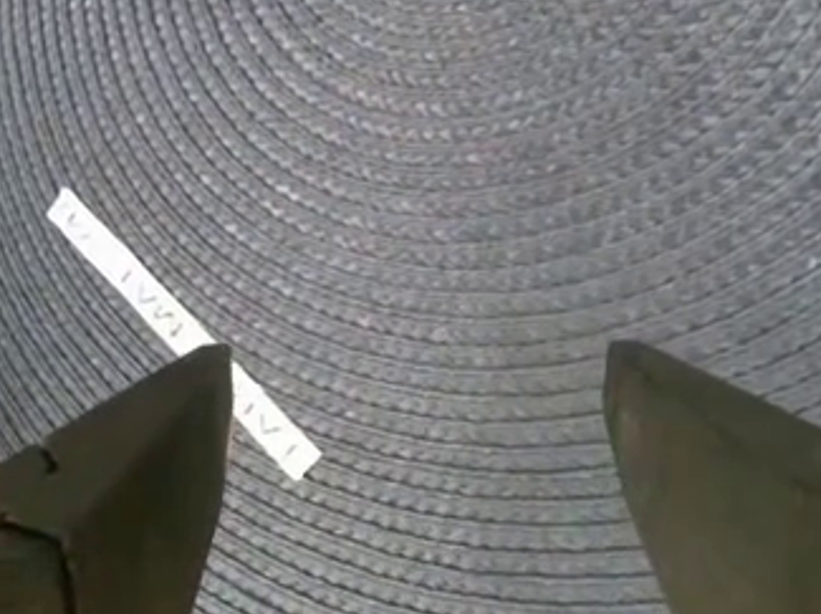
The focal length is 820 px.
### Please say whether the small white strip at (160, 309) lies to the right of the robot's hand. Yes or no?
No

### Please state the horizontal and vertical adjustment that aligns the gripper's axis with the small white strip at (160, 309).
It's 0.056 metres to the left and 0.028 metres down in the gripper's frame.

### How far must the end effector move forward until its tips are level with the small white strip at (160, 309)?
That'd be 0.085 metres.

